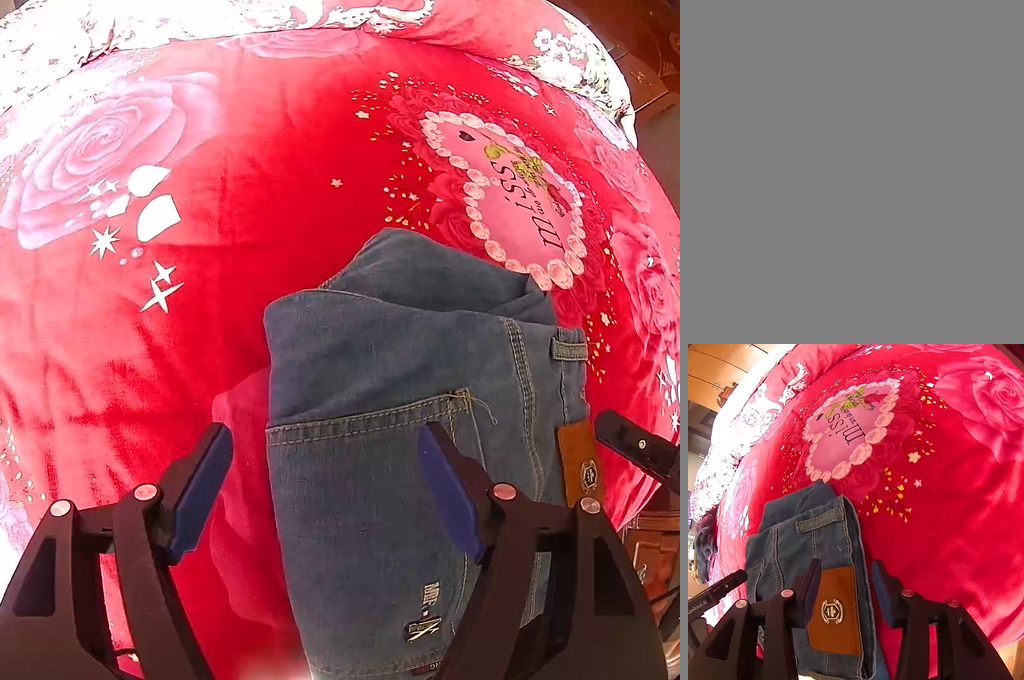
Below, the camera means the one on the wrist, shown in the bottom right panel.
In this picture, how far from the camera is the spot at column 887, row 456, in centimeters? 16.6 cm
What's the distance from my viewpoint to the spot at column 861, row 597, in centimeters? 12.0 cm
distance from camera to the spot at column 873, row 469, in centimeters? 17.1 cm
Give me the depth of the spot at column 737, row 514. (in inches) 15.8 in
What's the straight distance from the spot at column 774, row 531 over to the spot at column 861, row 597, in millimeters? 129 mm
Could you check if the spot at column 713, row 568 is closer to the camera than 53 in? yes
